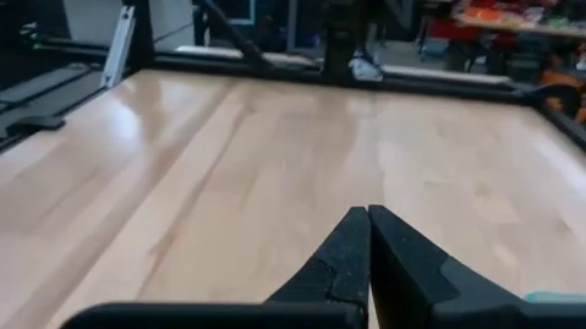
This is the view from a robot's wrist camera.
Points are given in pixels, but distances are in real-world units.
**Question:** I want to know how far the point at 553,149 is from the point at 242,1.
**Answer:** Between the point at 553,149 and the point at 242,1, the distance is 2.32 m.

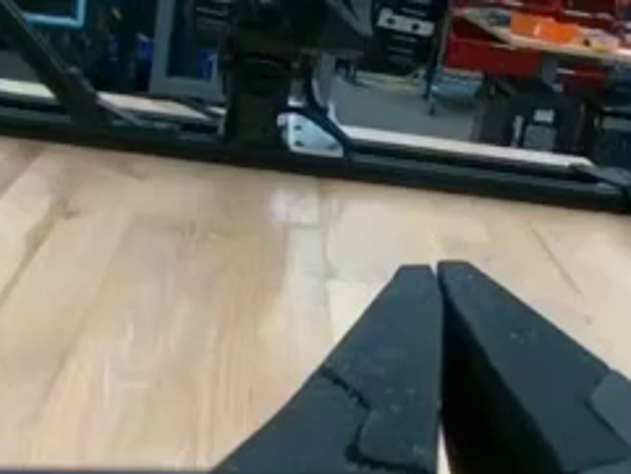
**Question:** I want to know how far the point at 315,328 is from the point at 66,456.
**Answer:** Between the point at 315,328 and the point at 66,456, the distance is 0.17 m.

